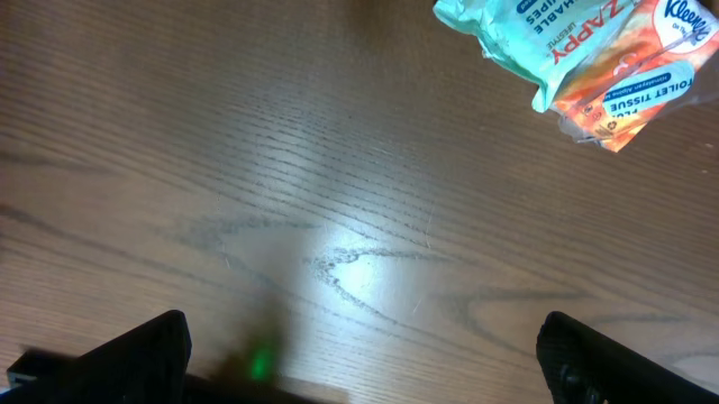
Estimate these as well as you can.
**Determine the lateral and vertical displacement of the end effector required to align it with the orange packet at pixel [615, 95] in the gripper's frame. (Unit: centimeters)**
Shift 13.2 cm right and 3.9 cm up.

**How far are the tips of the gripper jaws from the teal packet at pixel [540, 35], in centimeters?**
16.1 cm from the fingertips.

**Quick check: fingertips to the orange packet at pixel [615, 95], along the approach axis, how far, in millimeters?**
It's 124 mm.

